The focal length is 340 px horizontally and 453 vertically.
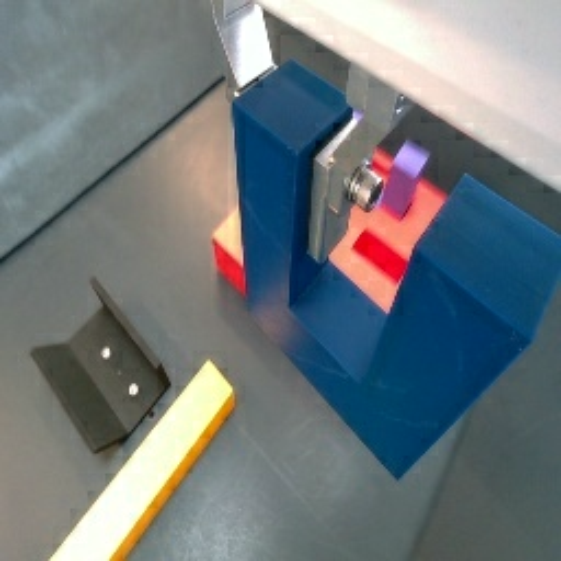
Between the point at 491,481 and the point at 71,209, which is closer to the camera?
the point at 491,481

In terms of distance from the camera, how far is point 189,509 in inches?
13.20

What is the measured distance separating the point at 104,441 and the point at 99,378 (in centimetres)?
6.9

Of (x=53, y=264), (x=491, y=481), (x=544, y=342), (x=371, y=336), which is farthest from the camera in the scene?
(x=53, y=264)

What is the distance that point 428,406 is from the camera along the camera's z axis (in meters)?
0.116

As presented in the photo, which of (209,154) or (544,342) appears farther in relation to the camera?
(209,154)

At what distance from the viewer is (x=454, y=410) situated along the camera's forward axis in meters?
0.108

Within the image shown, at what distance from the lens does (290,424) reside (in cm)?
37.2

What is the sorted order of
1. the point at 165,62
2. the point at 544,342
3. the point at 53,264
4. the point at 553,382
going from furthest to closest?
the point at 165,62, the point at 53,264, the point at 544,342, the point at 553,382

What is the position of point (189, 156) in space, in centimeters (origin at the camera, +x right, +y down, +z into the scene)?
(-13.4, -14.7, 53.9)

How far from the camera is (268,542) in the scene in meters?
0.325

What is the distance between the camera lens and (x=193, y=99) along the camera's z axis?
59.0cm

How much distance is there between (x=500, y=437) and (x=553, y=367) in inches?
3.35

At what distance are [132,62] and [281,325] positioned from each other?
51.1 centimetres

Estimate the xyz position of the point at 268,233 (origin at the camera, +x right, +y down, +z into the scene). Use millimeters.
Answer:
(-2, -14, 138)

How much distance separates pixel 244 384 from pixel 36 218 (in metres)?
0.343

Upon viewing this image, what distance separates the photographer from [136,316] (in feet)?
1.384

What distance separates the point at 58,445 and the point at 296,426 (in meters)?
0.254

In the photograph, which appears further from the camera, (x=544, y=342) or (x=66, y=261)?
(x=66, y=261)

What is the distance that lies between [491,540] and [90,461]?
0.385 m

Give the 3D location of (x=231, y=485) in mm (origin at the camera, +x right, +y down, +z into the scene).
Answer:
(-44, 156, 345)

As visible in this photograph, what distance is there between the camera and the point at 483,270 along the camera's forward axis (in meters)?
0.088

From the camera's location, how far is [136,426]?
36.3 cm
